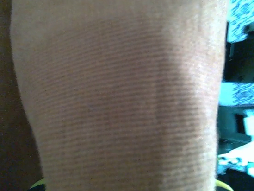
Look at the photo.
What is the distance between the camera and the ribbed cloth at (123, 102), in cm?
Estimated at 5.3 cm.

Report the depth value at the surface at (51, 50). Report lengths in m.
I'd estimate 0.061 m.

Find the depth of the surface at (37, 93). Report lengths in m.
That's 0.062 m.

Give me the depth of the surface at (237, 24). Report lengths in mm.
About 499 mm.

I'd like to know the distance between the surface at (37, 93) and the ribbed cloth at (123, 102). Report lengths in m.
~0.031 m

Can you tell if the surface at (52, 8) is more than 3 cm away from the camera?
Yes

